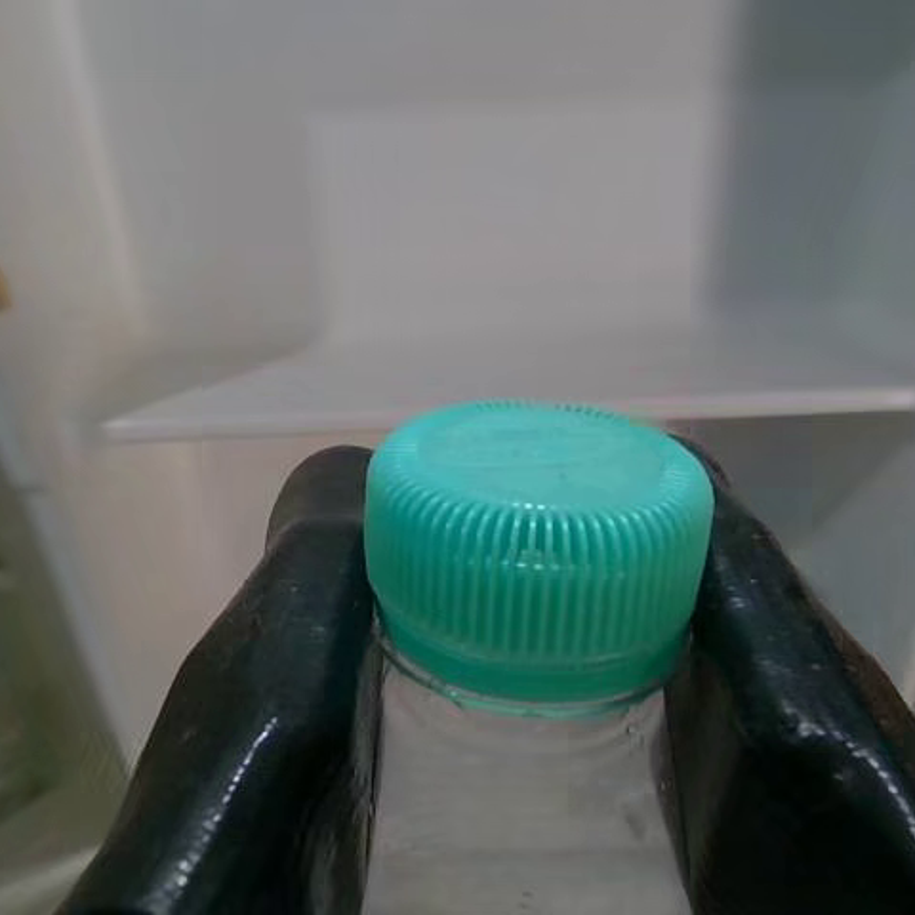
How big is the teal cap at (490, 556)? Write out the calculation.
Real size ≈ 2.9 cm
Endpoints: (364, 547), (702, 573)
Size in pixels = √((702 − 364)² + (573 − 547)²) = 339 px
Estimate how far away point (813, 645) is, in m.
0.06
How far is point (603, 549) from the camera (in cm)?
5.8
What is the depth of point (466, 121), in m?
0.28
